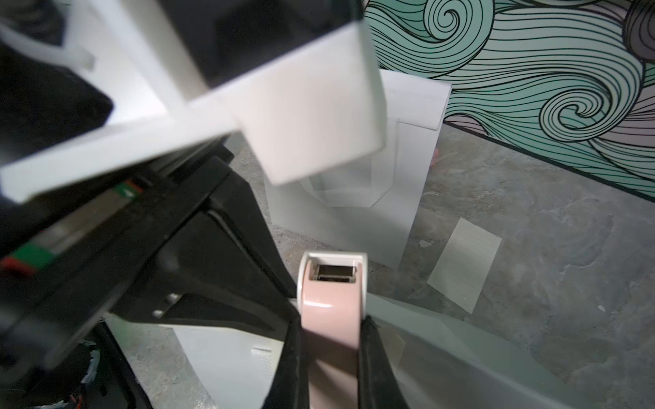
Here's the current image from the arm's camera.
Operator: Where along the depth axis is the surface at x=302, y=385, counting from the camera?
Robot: That's 0.07 m.
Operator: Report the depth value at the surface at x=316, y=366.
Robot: Maybe 0.09 m.
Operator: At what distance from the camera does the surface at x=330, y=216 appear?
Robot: 0.35 m.
